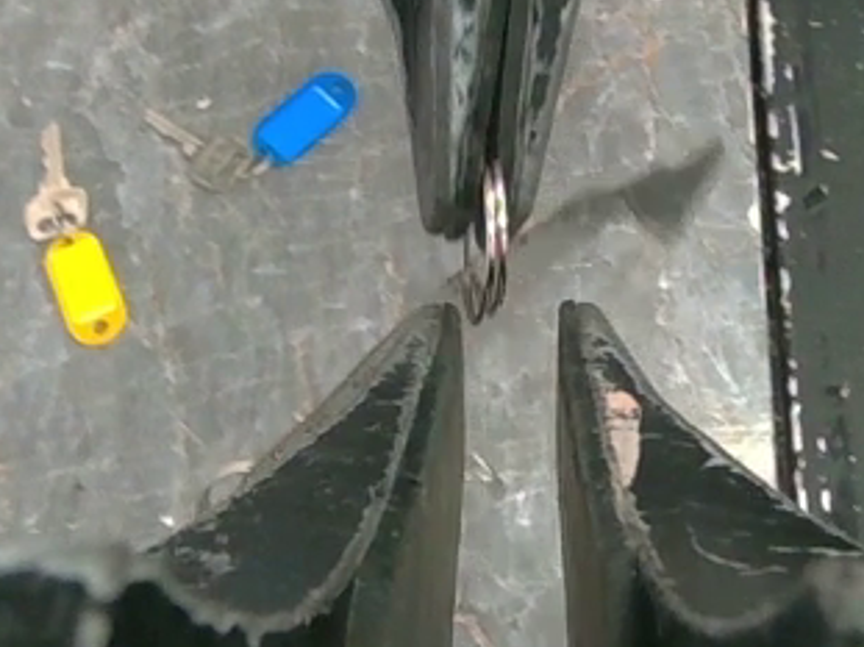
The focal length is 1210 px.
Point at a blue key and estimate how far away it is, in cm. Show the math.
Pixel: (309, 115)
Endpoints: (261, 156), (349, 80)
Span in pixels = sqrt((349 - 261)**2 + (156 - 80)**2) = 116 px
Actual span ~ 4.7 cm
Depth = focal length * actual span / span in pixels = 1210 * 4.7 / 116 = 49.0 cm
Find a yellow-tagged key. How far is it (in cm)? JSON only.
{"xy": [81, 276], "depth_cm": 45.5}
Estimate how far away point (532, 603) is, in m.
0.400
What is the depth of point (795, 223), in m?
0.461
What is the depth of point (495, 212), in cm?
14.6
